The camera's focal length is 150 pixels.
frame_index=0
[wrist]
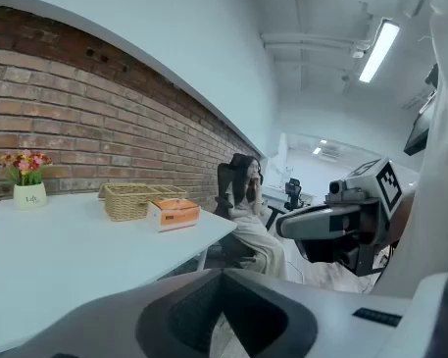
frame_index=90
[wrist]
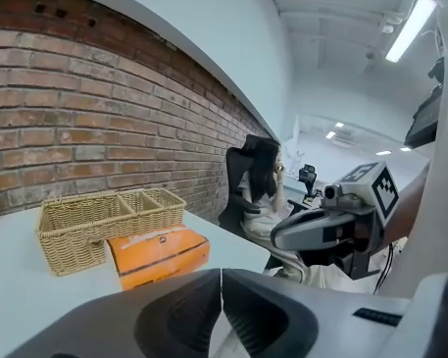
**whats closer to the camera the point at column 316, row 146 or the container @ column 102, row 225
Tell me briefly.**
That would be the container @ column 102, row 225.

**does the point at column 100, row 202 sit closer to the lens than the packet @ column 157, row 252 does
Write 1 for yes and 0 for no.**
0

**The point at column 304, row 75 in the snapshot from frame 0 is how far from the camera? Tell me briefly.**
About 2.56 meters.

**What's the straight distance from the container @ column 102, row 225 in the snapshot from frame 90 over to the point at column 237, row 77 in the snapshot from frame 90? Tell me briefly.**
Around 1.08 meters.

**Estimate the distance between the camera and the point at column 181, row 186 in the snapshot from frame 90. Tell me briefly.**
Estimated at 0.91 meters.

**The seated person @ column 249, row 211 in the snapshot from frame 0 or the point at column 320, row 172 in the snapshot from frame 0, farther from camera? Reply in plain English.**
The point at column 320, row 172 in the snapshot from frame 0, I'd say.

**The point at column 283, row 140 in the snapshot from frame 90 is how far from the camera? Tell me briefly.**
Close to 2.75 meters.

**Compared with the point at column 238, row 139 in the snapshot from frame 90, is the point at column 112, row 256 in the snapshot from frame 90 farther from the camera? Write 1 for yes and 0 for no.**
0

